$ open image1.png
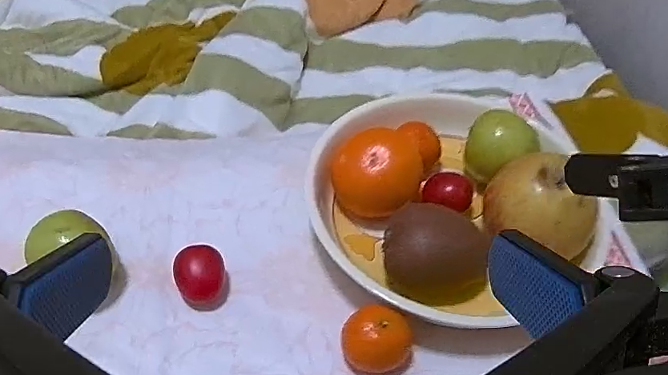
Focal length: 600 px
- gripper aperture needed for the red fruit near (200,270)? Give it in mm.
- 30 mm
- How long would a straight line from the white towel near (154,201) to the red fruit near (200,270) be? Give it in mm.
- 83 mm
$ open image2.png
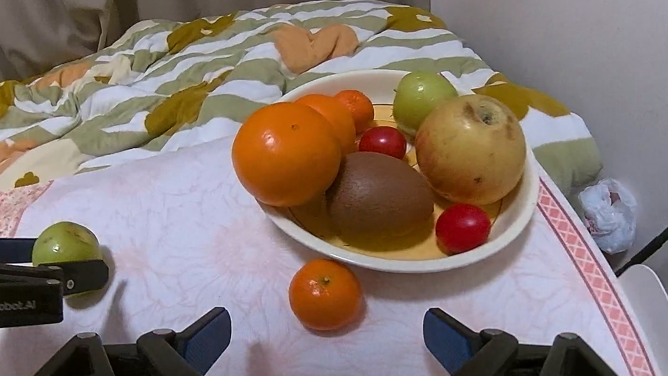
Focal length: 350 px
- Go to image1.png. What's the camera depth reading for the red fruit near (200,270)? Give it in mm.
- 322 mm
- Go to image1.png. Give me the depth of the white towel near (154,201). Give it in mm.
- 389 mm
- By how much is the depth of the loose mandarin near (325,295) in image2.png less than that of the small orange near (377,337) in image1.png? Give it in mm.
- 118 mm
